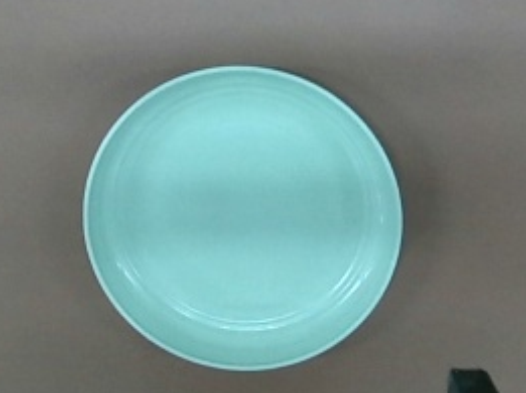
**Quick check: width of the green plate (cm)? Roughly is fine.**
20

